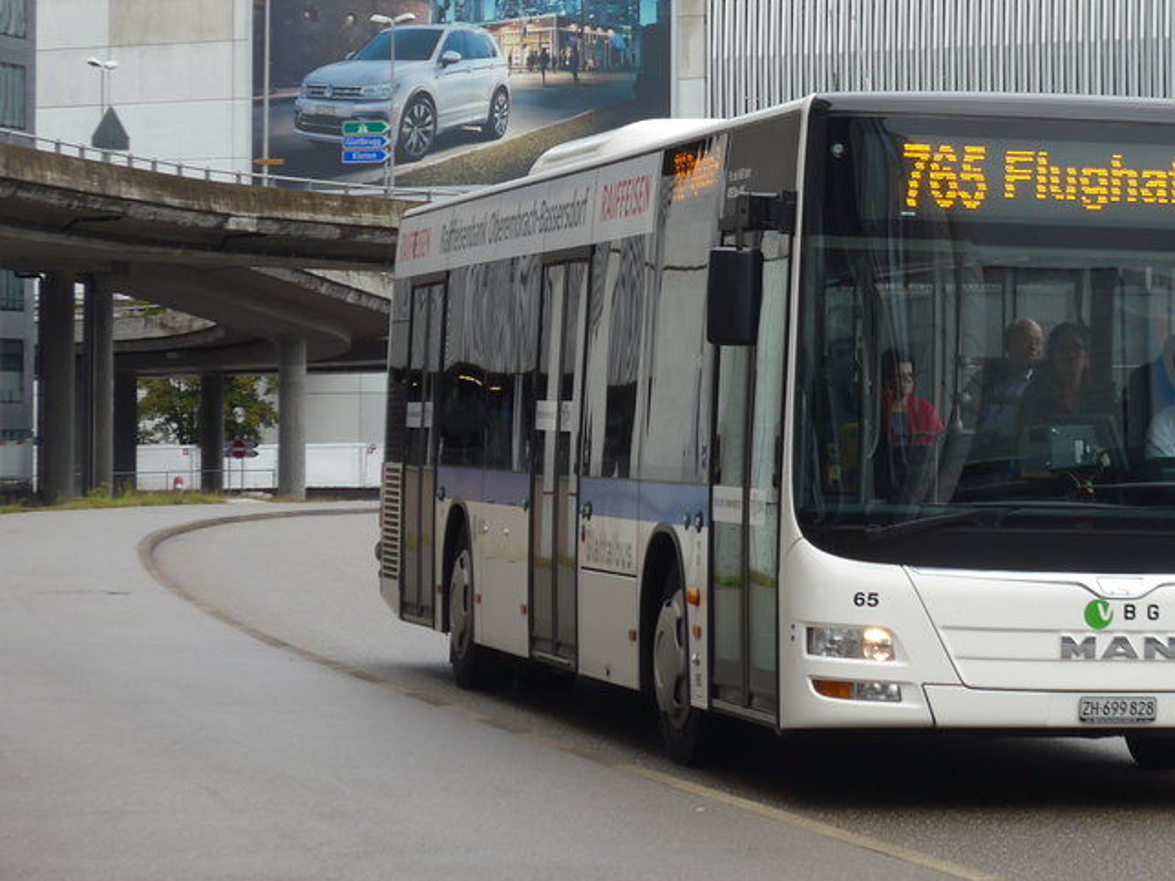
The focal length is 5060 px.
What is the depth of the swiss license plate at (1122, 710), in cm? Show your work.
Edges: (1077, 710), (1157, 710)
Real size: about 30.6 cm
Size in the image = 1157 - 1077 = 80 px
Distance = focal length * real size / size in the image = 5060 * 30.6 / 80 = 1935.5 cm
